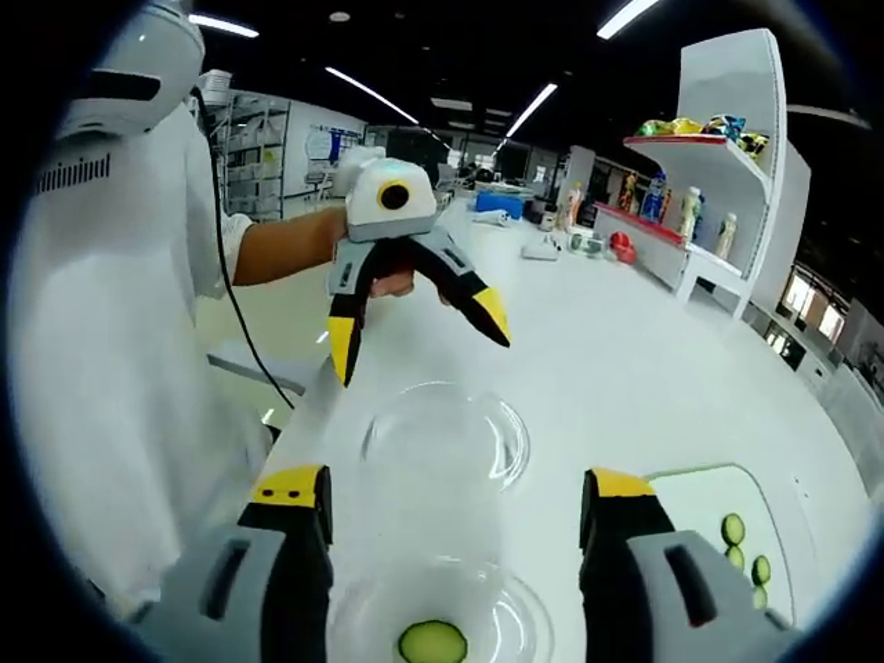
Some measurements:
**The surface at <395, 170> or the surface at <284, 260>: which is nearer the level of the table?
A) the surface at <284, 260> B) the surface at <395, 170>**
A

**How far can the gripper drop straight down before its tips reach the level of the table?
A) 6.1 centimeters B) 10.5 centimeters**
A

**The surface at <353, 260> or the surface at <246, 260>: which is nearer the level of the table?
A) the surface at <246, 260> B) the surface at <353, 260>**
A

